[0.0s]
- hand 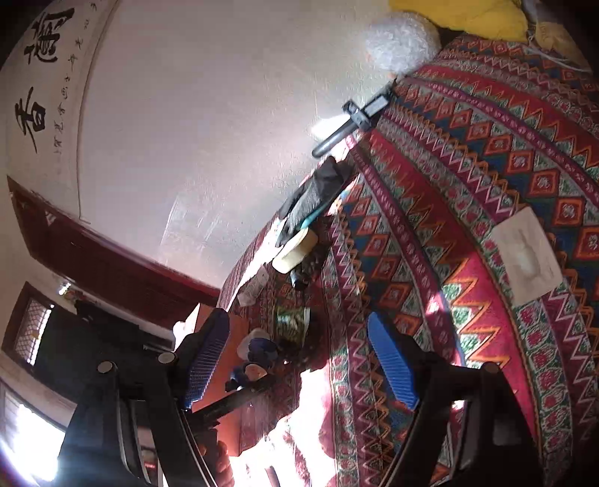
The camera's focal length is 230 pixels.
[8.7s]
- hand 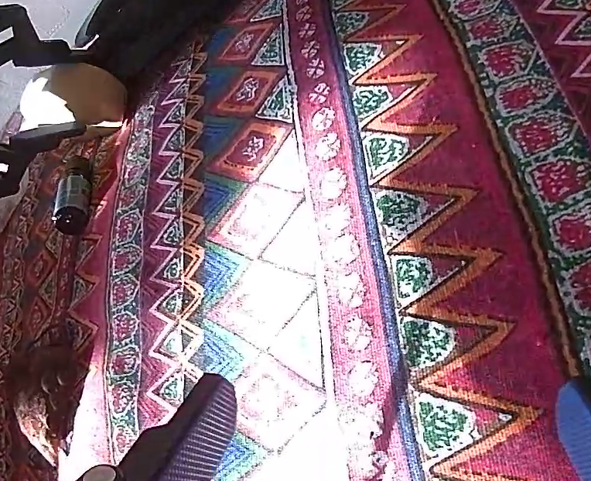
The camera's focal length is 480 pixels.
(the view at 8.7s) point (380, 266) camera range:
165 millimetres
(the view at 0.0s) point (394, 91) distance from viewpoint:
403 millimetres
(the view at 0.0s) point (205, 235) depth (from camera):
859 millimetres
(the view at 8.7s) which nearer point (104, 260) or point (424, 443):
Point (424, 443)
